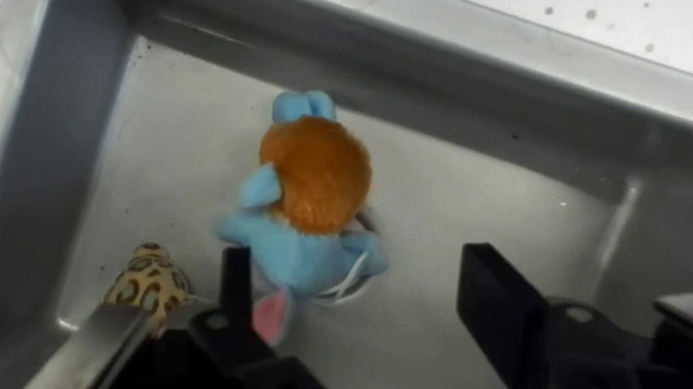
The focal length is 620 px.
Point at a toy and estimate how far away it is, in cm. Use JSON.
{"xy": [303, 194], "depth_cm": 21.9}
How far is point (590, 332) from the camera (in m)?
0.116
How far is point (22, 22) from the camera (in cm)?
19.2
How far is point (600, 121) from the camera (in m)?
0.196
